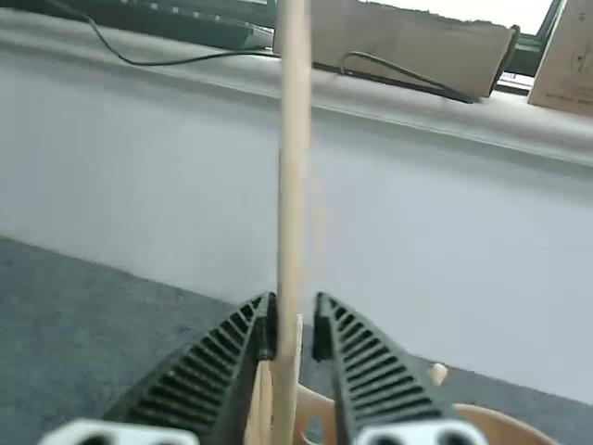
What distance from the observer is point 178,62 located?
0.36 meters

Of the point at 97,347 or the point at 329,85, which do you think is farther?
the point at 97,347

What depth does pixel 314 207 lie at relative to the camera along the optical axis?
42.0 centimetres

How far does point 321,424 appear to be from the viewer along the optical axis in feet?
0.63

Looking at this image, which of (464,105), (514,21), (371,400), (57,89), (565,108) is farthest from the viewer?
(514,21)

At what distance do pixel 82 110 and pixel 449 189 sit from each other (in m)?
0.39

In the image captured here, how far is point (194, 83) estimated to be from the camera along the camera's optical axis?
40.1 cm

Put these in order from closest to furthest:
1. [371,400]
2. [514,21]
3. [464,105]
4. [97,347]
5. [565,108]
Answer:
[371,400]
[464,105]
[565,108]
[97,347]
[514,21]

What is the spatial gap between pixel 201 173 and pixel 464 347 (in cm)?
32.8

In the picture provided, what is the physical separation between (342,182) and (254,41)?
147 mm

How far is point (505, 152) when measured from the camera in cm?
34.6

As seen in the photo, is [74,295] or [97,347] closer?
[97,347]

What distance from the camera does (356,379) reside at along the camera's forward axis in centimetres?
9.2

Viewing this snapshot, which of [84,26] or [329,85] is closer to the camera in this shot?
[329,85]

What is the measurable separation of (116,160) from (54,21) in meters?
0.14

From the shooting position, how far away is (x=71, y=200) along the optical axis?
19.77 inches

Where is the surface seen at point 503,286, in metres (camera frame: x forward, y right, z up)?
(0.396, 0.185, -0.060)

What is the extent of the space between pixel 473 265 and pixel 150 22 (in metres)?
0.36

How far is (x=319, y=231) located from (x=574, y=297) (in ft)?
0.80

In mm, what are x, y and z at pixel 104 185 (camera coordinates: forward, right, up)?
(481, -233, 43)

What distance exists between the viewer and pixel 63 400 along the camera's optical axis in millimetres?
341

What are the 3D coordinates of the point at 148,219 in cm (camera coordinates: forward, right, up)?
(48.3, -18.3, 0.5)

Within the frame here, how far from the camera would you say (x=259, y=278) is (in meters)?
0.47
